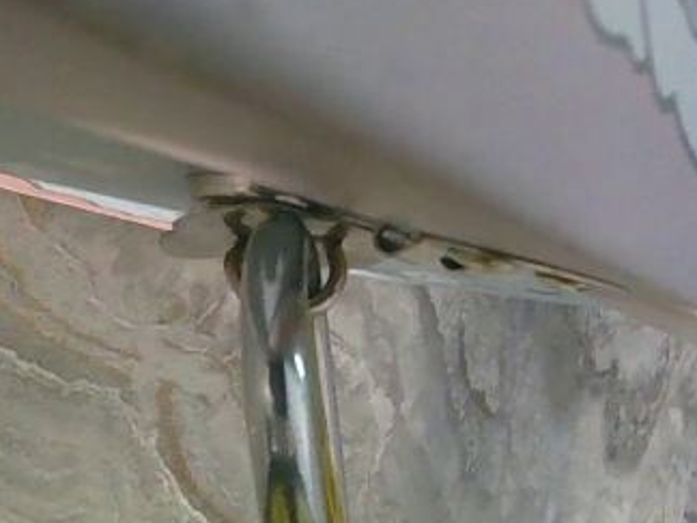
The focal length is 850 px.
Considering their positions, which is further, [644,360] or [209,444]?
[644,360]

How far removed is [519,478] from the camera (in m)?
0.265

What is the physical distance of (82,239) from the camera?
110mm

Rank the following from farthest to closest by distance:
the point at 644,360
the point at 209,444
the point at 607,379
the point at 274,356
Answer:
the point at 644,360 → the point at 607,379 → the point at 209,444 → the point at 274,356

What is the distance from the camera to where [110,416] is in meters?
0.118

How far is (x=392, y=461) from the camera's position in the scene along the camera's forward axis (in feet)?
0.627

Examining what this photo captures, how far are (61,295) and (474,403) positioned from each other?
0.468 ft

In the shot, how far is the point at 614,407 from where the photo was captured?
0.352 metres

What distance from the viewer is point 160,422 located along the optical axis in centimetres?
12.6

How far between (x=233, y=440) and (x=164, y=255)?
37mm

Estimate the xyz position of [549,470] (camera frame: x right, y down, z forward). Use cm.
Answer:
(6.9, 7.2, 29.0)

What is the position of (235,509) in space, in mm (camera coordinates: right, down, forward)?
(-19, 43, 144)

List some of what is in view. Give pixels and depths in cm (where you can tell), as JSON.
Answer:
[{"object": "hasp", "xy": [285, 211]}, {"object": "shackle", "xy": [295, 437], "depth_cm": 6.3}]

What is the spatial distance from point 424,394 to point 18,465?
0.113 meters

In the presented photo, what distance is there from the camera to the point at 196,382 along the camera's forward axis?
132 mm

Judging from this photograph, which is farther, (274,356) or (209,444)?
(209,444)

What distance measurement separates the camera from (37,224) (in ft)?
0.341

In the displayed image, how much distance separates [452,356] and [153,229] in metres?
0.110
